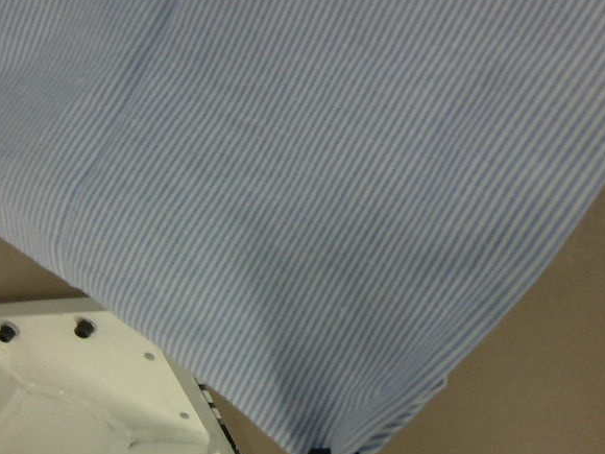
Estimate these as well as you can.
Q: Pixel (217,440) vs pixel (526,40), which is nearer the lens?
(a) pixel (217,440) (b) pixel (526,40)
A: (b)
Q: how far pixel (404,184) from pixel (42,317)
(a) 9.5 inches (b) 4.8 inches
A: (a)
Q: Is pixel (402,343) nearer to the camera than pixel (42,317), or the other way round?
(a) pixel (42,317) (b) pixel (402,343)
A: (b)
